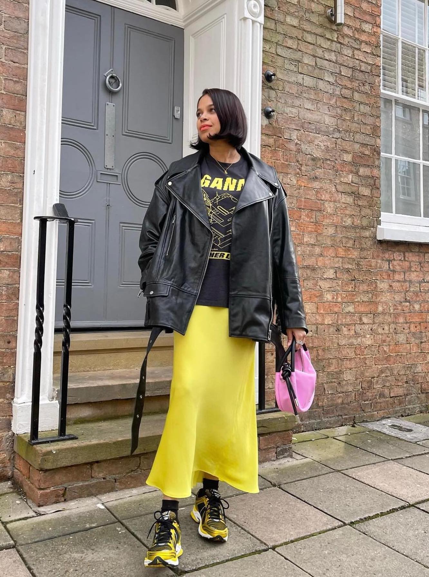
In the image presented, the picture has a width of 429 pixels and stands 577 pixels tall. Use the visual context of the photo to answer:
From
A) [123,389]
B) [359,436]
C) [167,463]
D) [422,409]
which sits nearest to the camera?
[167,463]

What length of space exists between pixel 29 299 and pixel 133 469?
1.10 metres

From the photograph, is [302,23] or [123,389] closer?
[123,389]

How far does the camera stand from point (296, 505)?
286 cm

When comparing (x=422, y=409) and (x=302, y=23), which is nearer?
(x=302, y=23)

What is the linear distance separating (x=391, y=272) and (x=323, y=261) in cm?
84

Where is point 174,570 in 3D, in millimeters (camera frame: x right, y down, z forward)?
(-162, 1127, 2141)

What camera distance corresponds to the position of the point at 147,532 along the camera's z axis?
2.47m

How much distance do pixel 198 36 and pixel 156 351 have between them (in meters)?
2.45

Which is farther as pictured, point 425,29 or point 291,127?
point 425,29

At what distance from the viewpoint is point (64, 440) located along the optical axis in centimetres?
283

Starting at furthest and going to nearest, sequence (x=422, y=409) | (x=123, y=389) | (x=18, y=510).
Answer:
1. (x=422, y=409)
2. (x=123, y=389)
3. (x=18, y=510)

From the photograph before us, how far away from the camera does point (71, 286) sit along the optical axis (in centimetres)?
290

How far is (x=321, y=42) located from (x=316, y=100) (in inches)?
19.7

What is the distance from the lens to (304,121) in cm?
432

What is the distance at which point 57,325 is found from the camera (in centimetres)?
372

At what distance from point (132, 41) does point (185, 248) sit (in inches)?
95.9

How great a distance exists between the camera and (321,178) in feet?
14.5

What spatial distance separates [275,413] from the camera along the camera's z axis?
366cm

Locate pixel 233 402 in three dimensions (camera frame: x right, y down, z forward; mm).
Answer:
(83, 503, 2359)

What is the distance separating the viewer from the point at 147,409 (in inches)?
137

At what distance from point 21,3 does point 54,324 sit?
1826mm

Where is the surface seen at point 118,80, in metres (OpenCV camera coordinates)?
(-0.71, -1.54, 3.96)
